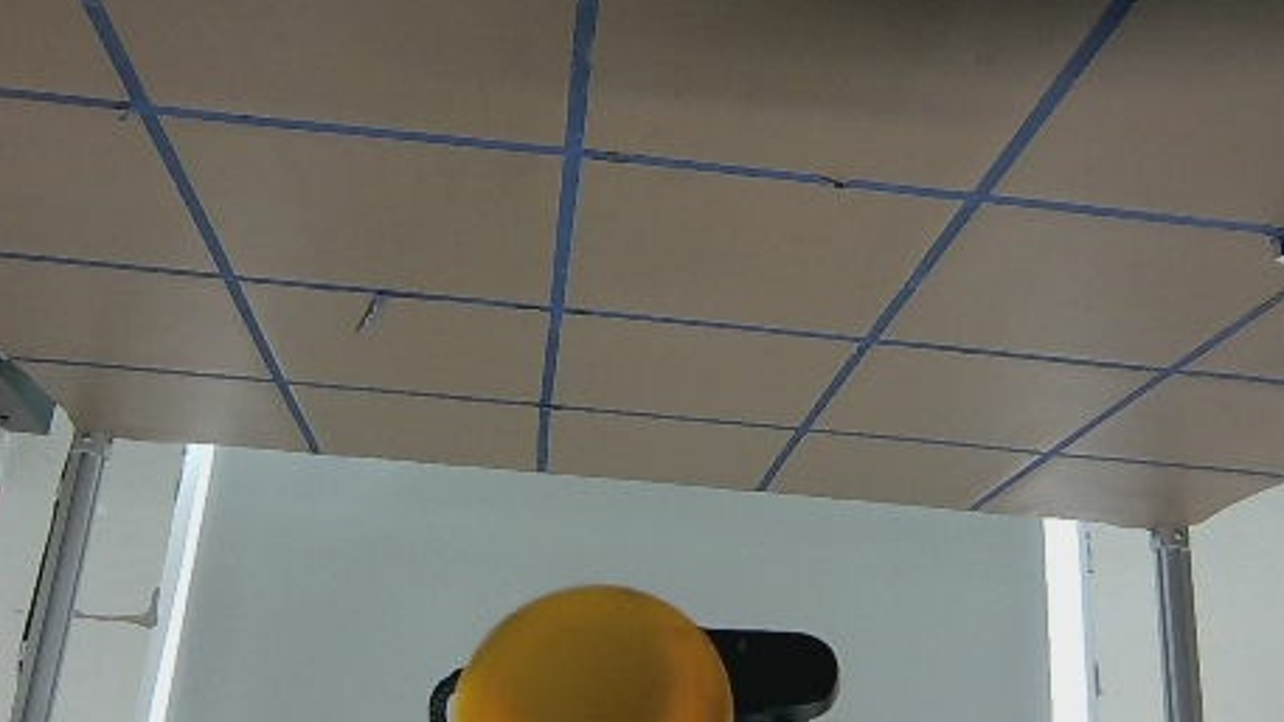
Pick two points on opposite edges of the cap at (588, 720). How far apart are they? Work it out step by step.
Actual size ≈ 4.0 cm
Edge pixels: (453, 720), (731, 720)
Size in the image = 731 − 453 = 278 px
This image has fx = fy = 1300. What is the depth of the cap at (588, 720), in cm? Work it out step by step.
Distance from the camera = focal length × actual size / size in the image = 1300 × 4.0 / 278 = 18.7 cm
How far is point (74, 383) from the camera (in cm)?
119.5
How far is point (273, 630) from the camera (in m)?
2.37
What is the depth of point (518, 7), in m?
0.61
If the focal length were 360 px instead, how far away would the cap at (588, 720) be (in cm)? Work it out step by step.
Distance from the camera = focal length × actual size / size in the image = 360 × 4.0 / 278 = 5.2 cm
